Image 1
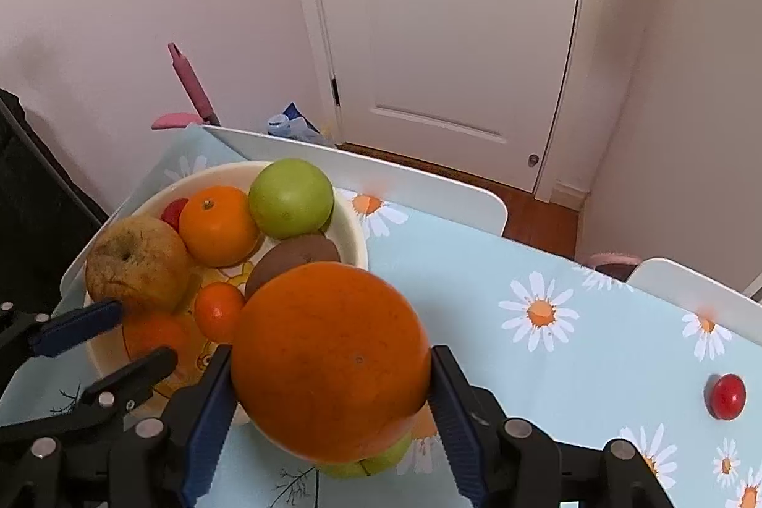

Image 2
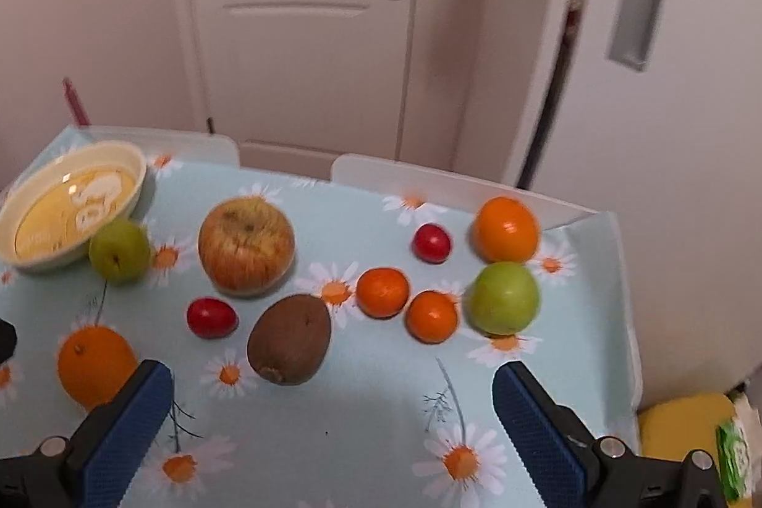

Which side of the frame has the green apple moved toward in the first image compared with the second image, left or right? left
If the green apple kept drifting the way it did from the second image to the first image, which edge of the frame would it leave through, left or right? left
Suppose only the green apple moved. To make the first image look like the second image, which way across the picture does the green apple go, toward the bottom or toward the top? toward the bottom
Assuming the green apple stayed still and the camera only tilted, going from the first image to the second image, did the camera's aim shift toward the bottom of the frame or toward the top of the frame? toward the top of the frame
